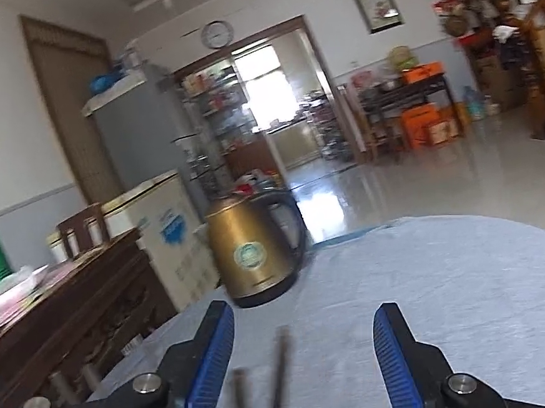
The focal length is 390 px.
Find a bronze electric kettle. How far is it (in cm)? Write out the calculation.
Pixel: (260, 266)
Edges: (242, 195), (279, 295)
Span in pixels = √((279 - 242)² + (295 - 195)²) = 107 px
True span ≈ 20.6 cm
Depth = focal length · true span / span in pixels = 390 · 20.6 / 107 = 75.1 cm
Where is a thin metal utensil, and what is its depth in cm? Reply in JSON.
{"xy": [284, 331], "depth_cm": 59.9}
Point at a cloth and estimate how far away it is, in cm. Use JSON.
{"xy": [523, 311], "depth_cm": 39.5}
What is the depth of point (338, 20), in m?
4.394
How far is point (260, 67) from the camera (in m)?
4.668
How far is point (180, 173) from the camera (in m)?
2.979
